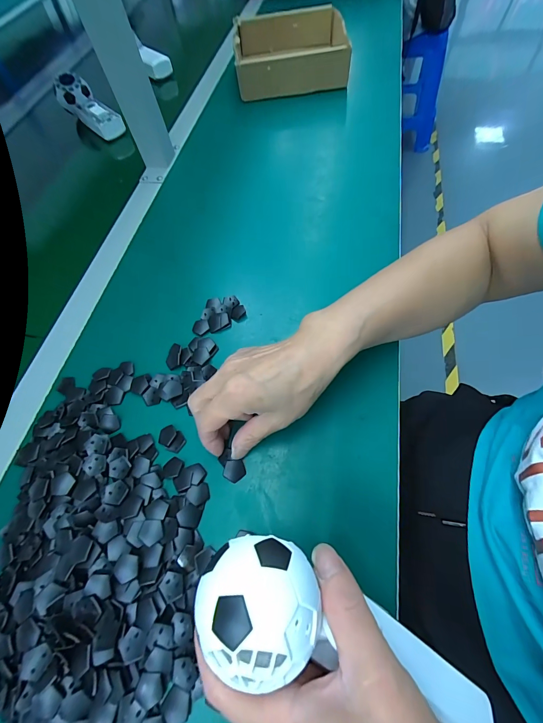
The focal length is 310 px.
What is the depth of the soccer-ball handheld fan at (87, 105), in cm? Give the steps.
Endpoints: (56, 76), (119, 138)
True span ≈ 16.0 cm
Apparent span = sqrt((119 - 56)^2 + (138 - 76)^2) = 88 px
Distance = focal length * true span / apparent span = 310 * 16.0 / 88 = 56.4 cm
